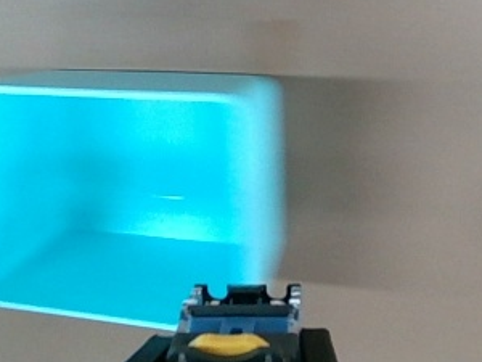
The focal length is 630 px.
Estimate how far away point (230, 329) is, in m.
0.147
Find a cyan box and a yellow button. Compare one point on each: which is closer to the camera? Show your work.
Cyan box: pixel (102, 193), depth ~ 35.3 cm
Yellow button: pixel (216, 345), depth ~ 13.7 cm
Comparison: 13.7 < 35.3
Closer to the camera: yellow button
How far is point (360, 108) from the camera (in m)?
0.306
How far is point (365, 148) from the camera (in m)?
0.311
